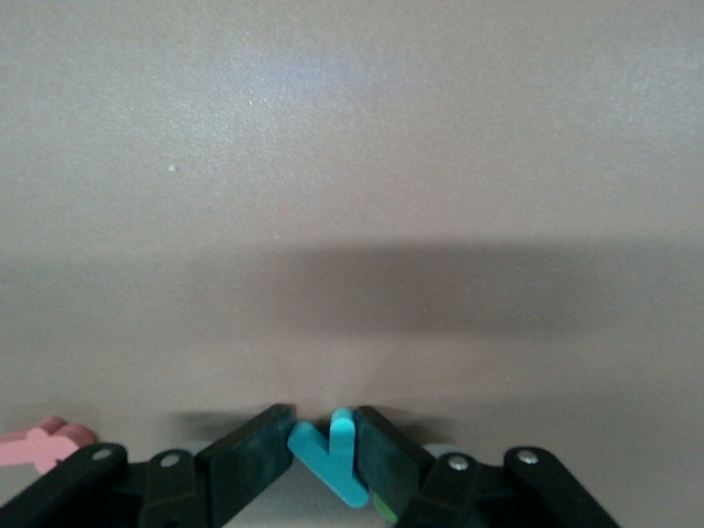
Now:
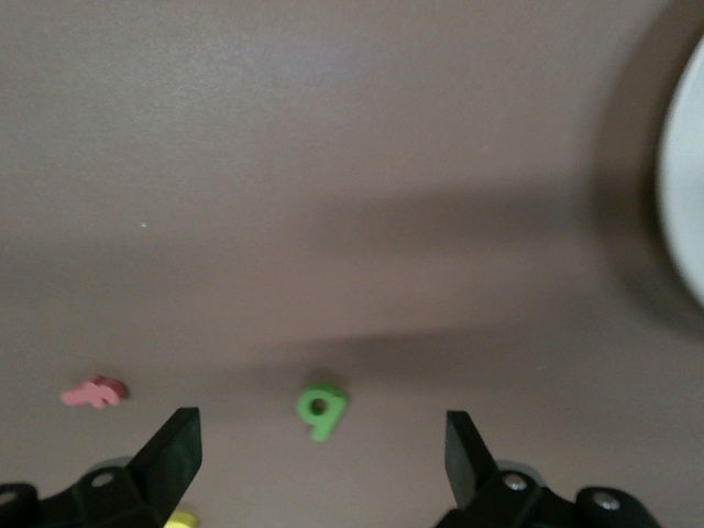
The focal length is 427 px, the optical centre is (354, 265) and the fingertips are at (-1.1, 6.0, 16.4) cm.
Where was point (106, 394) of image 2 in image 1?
[62, 451]
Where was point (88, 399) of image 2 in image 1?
[32, 459]
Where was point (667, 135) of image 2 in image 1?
out of view
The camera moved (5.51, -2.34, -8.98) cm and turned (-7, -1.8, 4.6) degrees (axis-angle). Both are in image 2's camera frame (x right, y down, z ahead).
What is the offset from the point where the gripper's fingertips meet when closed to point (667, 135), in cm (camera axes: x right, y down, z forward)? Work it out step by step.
Same point in image 1: out of view, so can't triangulate
Depth: about 17.2 cm
Right of the camera = (x - centre x) * depth / focal length = (667 - 354) * 17.2 / 427 = 12.6 cm
Down from the camera = (y - centre y) * depth / focal length = (135 - 265) * 17.2 / 427 = -5.2 cm
From the fingertips = (right, down, depth) - fingertips = (12.6, -5.2, 17.2) - (-1.1, 6.0, 16.4) = (13.7, -11.2, 0.8) cm
If I closed now, would that point be between the fingertips? no
